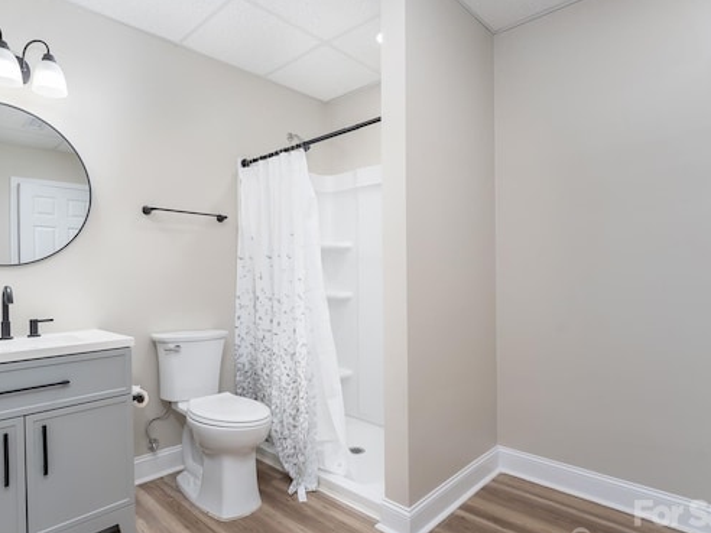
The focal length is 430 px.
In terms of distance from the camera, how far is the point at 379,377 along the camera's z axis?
300cm

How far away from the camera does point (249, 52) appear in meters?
2.55

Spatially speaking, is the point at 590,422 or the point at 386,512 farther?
the point at 590,422

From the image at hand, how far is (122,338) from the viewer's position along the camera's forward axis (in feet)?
5.75

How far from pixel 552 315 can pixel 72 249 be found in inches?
96.6

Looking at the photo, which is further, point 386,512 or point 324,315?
point 324,315

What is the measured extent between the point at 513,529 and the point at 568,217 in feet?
4.93

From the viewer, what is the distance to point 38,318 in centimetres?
187

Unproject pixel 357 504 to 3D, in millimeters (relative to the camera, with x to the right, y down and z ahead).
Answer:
(5, 1134, 2028)

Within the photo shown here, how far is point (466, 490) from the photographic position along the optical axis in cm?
220

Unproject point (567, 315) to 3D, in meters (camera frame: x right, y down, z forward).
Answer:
(1.08, 0.25, 2.30)

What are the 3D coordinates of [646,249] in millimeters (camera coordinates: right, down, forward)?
(1321, -77, 2090)

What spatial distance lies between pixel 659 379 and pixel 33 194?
297cm

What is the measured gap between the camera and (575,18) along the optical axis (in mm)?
2294

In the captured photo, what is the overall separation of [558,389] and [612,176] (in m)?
1.09

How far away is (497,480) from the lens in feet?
7.84

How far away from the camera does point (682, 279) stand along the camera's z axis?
200 cm

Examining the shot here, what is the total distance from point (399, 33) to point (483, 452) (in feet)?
6.99

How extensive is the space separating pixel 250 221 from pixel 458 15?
1.54 m

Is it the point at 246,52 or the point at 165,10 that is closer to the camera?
the point at 165,10

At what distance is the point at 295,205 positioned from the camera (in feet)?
7.44
